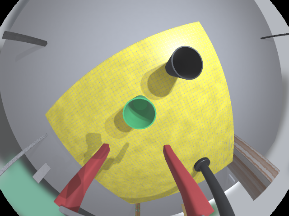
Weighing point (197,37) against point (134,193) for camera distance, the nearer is point (197,37).
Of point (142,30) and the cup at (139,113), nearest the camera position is the cup at (139,113).
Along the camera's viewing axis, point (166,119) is 34.9 centimeters out.
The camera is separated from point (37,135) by 127.5 centimeters.
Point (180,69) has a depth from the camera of 30.3 centimeters.
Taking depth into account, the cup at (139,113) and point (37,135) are 252.7 centimeters apart.
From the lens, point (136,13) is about 86.4 centimeters away.
